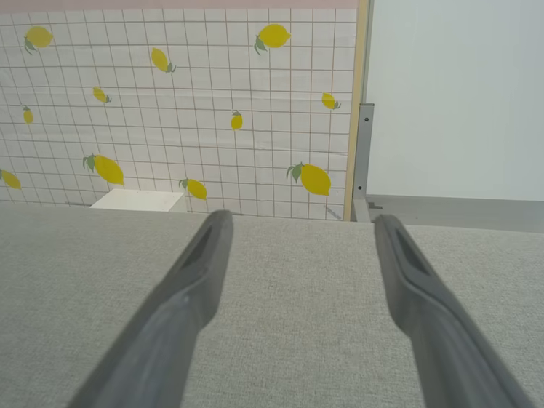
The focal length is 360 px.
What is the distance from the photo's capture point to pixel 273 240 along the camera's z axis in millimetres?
392

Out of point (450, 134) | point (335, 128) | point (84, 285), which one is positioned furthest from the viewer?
point (450, 134)

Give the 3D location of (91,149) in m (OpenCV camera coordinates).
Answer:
(-0.479, -0.144, 0.961)

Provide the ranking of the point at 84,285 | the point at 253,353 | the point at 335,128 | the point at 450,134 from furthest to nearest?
the point at 450,134 > the point at 335,128 > the point at 84,285 > the point at 253,353

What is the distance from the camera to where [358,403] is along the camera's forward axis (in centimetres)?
23.4

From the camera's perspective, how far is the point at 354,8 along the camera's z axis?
69.8cm

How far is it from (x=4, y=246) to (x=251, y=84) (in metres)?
0.57

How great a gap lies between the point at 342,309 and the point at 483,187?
2.896ft

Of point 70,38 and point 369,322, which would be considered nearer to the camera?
point 369,322

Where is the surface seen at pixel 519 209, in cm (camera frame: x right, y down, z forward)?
(72.8, 1.9, 101.0)

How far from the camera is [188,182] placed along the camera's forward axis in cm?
95.7

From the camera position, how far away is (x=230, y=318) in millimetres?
293

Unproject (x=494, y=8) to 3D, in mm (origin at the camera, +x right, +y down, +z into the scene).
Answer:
(522, -459, 783)

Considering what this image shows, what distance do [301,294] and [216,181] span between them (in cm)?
66.0

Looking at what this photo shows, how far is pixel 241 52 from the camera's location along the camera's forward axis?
2.550 ft

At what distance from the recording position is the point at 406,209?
106.9 cm

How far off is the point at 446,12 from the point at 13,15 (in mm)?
1020

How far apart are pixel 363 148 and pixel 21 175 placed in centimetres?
97.8

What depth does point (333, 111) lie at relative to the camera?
80.0 cm

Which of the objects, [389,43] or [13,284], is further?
[389,43]

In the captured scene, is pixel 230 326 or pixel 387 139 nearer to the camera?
pixel 230 326

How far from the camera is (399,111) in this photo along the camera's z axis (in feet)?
3.05

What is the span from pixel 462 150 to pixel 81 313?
96.9 cm
